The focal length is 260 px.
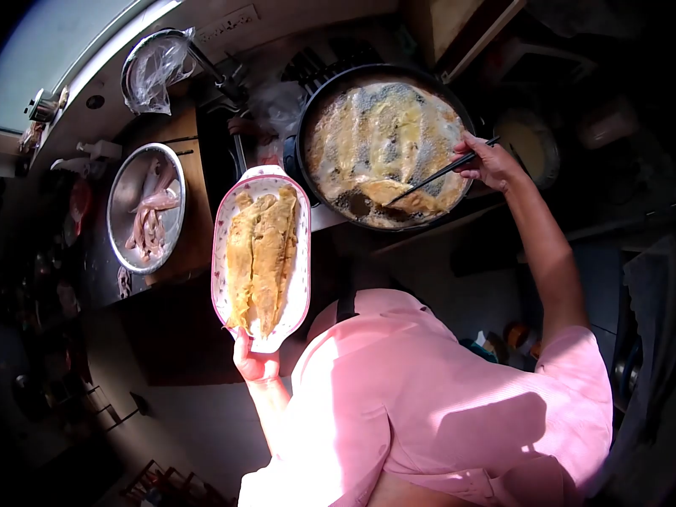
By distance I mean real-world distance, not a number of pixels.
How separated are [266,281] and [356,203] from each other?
24.8 cm

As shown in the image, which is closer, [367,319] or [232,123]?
[367,319]

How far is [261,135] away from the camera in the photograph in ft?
2.321

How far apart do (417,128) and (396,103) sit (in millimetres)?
77

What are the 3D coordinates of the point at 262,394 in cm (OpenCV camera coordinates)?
(-13.3, 24.5, 39.1)

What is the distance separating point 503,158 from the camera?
341 mm

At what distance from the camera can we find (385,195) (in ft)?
1.561

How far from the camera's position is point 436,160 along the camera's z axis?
19.91 inches

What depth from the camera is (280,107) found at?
615 mm

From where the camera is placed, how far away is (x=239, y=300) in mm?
400

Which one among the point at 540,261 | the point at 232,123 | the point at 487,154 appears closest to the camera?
the point at 540,261

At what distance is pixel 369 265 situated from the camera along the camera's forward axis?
1.139 m

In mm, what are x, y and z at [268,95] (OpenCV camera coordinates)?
(-196, -438, 607)

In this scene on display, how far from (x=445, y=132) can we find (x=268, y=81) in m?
0.503

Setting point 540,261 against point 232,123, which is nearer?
point 540,261

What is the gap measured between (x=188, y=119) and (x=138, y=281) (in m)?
0.553

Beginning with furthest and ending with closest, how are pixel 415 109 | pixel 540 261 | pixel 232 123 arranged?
pixel 232 123, pixel 415 109, pixel 540 261

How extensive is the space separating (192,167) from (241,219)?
394mm

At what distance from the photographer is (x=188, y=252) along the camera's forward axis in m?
0.681

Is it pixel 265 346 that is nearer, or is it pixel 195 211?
pixel 265 346

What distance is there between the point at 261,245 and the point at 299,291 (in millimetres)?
95

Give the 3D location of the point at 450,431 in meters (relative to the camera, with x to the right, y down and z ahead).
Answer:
(0.095, 0.152, 0.168)

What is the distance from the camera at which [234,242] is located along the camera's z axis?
411 mm
